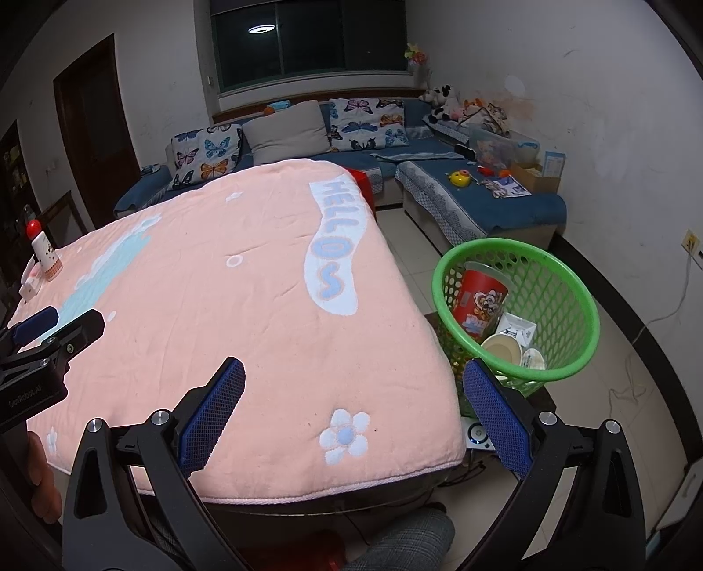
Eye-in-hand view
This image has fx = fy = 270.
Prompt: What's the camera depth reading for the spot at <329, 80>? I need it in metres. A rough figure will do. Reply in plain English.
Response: Maybe 2.2 meters.

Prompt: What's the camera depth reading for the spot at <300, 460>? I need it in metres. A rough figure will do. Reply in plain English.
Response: Maybe 0.2 meters.

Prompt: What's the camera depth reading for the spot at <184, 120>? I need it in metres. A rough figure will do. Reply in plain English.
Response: Maybe 1.6 meters.

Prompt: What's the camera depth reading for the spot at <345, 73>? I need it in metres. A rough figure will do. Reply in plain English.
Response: Maybe 2.2 meters.

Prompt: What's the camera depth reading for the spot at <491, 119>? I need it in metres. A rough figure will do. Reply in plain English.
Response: Maybe 1.4 meters.

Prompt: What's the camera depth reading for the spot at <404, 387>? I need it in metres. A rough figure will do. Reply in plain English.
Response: Maybe 0.2 meters.

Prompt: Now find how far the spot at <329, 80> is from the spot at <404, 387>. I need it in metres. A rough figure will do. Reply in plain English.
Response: Around 2.9 meters.

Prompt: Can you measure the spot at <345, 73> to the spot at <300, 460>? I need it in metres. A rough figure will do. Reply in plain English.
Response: Approximately 3.1 meters.

